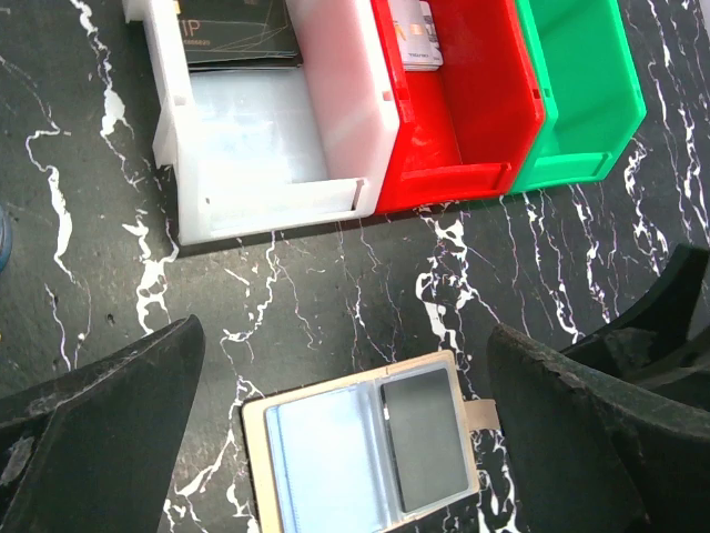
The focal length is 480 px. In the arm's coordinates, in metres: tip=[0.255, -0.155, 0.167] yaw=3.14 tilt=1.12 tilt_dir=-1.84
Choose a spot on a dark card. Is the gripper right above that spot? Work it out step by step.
Dark card: pixel (237, 33)
Going straight down, the gripper lands at: (221, 340)
Gap right in the picture ≈ -0.003 m
Gap up in the picture ≈ 0.187 m
Picture right, in the arm's axes = (cos(yaw), sin(yaw)) = (cos(3.14), sin(3.14)) = (-1.000, 0.002)
Picture up, in the arm's axes = (-sin(yaw), cos(yaw)) = (-0.002, -1.000)
Move = gap right × picture right + gap up × picture up = -0.003 × (-1.000, 0.002) + 0.187 × (-0.002, -1.000) = (0.003, -0.187) m
Target = tip + move = (0.255, -0.155) + (0.003, -0.187) = (0.258, -0.342) m
Length of the move = √(0.003² + (-0.187)²) = 0.187 m
Lined up (within 0.02 m)? 0.187 ≥ 0.02, so no
